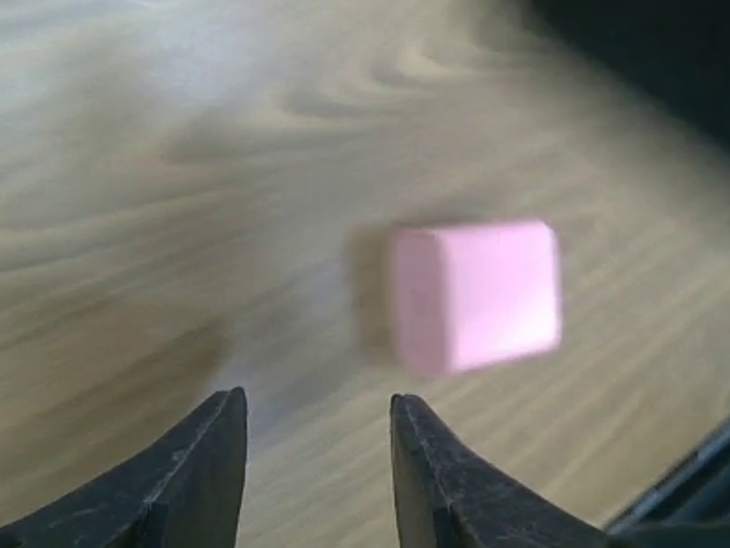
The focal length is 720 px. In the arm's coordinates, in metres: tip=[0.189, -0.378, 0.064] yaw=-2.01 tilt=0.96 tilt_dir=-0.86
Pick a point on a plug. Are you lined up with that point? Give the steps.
Plug: at (474, 296)
Spot straight below the gripper: (230, 382)
Gap right in the image ~ 0.059 m
Gap up in the image ~ 0.022 m
Image right, in the arm's axes = (cos(yaw), sin(yaw)) = (cos(-2.01), sin(-2.01)) = (-0.425, -0.905)
Image up, in the arm's axes = (-sin(yaw), cos(yaw)) = (0.905, -0.425)
Move = gap right * image right + gap up * image up = 0.059 * (-0.425, -0.905) + 0.022 * (0.905, -0.425) = (-0.005, -0.063) m
Goal = tip + move = (0.189, -0.378) + (-0.005, -0.063) = (0.184, -0.441) m
Distance to move = sqrt((-0.005)**2 + (-0.063)**2) = 0.063 m
Lined up (within 0.02 m)? 0.063 >= 0.02, so no
